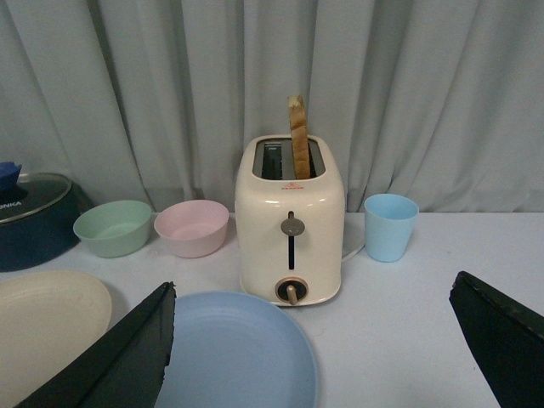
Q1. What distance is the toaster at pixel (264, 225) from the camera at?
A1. Depth: 36.9 centimeters.

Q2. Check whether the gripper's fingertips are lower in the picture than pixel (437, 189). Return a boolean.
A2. True.

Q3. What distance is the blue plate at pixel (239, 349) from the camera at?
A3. Depth: 37.8 centimeters.

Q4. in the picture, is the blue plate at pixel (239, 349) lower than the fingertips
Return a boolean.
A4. True.

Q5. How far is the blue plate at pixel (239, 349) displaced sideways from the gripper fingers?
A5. That's 4.6 centimeters left.

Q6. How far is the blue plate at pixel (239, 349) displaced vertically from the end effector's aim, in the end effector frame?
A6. Go 25.7 centimeters down.

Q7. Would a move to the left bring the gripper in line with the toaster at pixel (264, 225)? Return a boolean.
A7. true

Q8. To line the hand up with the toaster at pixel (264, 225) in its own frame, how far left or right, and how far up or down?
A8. Move the gripper 1.7 centimeters left and 13.2 centimeters down.

